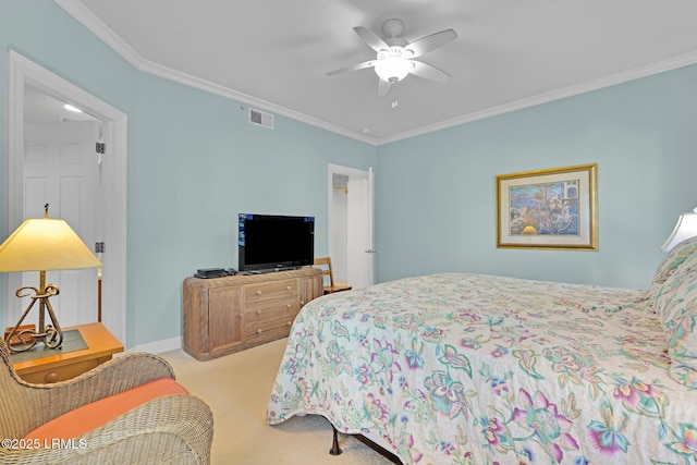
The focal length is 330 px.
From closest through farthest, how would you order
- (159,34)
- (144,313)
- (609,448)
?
(609,448) < (159,34) < (144,313)

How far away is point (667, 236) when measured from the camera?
9.61 ft

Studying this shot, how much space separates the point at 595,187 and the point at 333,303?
3077 mm

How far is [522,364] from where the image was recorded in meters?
1.08

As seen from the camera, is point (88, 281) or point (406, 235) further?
point (406, 235)

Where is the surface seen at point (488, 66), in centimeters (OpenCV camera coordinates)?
(129, -153, 303)

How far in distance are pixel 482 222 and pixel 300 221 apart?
7.52 feet

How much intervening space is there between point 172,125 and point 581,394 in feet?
11.9

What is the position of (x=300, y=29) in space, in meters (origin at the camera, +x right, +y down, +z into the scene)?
(-0.37, -1.54, 2.49)

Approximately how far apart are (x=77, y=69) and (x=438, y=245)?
13.5 feet

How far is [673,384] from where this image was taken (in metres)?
0.88

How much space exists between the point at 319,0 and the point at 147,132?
1.98m

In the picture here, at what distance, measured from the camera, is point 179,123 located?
3.25m

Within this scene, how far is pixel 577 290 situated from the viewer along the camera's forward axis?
221 centimetres

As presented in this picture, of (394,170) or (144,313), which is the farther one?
(394,170)

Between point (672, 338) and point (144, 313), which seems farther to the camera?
point (144, 313)

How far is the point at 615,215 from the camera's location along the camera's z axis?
3199mm

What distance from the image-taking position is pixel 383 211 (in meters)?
5.30

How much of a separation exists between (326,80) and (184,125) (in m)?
1.50

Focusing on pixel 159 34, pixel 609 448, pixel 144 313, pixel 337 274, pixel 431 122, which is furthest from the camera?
pixel 337 274

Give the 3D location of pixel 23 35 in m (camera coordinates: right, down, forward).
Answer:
(-1.84, -1.12, 1.85)

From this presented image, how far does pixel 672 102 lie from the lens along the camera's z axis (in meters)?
2.92

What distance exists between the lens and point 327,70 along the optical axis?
314 cm
